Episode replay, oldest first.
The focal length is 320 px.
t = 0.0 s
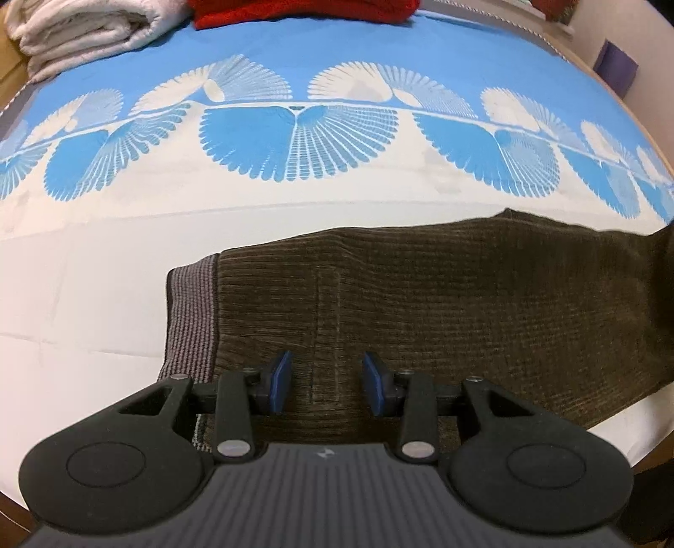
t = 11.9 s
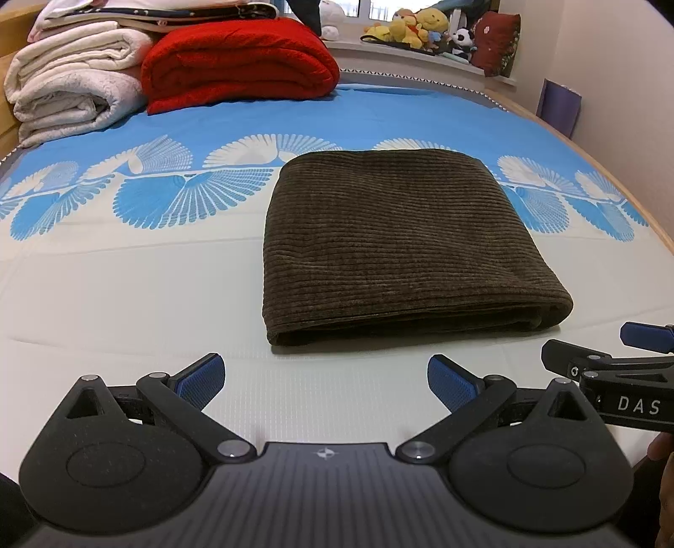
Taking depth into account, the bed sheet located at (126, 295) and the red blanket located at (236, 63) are 68.9 centimeters apart.
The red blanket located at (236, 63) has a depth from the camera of 65.0 centimeters.
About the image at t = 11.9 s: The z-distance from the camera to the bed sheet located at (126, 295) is 29.7 centimeters.
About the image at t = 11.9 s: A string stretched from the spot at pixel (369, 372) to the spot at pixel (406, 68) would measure 137.4 centimeters.
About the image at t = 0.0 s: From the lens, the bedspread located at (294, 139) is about 35.3 centimeters away.
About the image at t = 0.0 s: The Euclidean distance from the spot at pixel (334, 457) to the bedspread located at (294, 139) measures 36.2 centimeters.
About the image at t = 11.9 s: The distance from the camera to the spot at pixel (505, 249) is 31.9 centimeters.
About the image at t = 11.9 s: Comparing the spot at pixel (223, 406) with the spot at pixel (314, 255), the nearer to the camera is the spot at pixel (223, 406).
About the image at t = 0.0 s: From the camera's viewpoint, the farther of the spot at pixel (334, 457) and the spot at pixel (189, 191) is the spot at pixel (189, 191).
